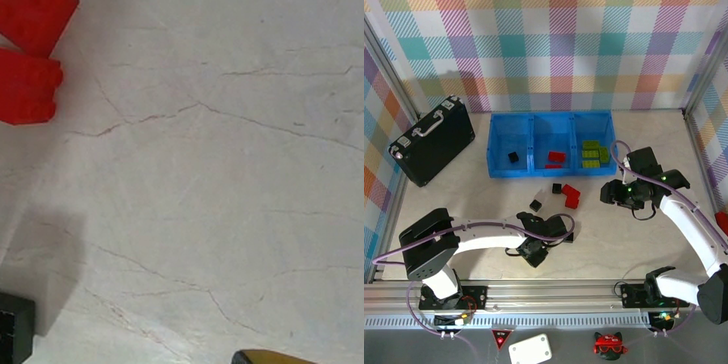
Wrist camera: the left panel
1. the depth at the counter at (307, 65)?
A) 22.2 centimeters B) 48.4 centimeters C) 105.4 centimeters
A
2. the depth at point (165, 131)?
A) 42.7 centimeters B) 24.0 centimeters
B
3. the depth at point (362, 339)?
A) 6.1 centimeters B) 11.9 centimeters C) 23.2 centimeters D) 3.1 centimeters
C
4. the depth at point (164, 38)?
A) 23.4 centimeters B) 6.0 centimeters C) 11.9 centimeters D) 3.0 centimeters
A
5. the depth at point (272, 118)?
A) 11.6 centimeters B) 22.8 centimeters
B
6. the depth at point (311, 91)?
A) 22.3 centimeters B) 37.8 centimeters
A
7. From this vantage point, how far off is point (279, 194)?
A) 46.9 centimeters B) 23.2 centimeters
B
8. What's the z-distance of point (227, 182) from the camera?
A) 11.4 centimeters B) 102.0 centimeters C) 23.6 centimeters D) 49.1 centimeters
C
